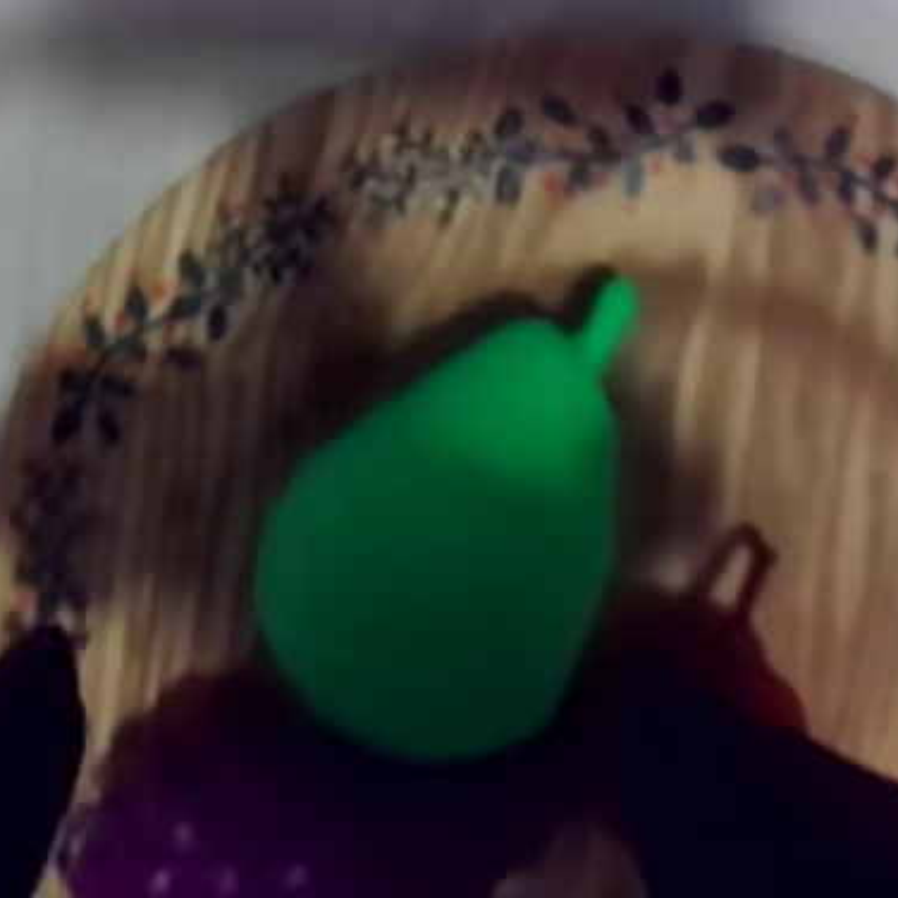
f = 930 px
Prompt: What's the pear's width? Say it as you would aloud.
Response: Sixty-one millimetres.

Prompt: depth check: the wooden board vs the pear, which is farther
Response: The wooden board.

